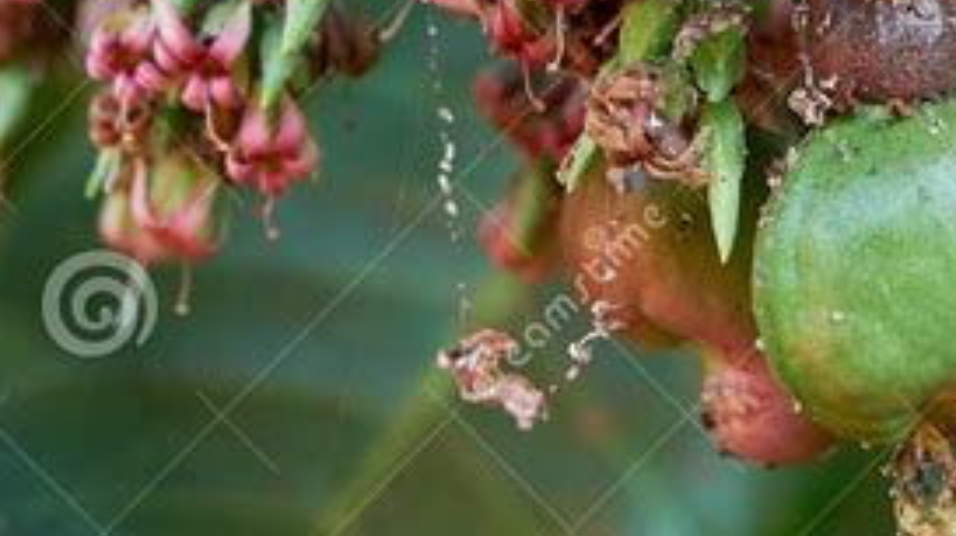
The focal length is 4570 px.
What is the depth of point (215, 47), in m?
0.358
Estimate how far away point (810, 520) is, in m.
0.413
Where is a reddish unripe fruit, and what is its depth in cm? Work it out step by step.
Location: (684, 306)
Opposite edges: (586, 176), (803, 460)
Span in the image = √((803 − 586)² + (460 − 176)²) = 357 px
Real span ≈ 2.7 cm
Depth = focal length × real span / span in the image = 4570 × 2.7 / 357 = 34.6 cm
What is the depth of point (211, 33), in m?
0.359
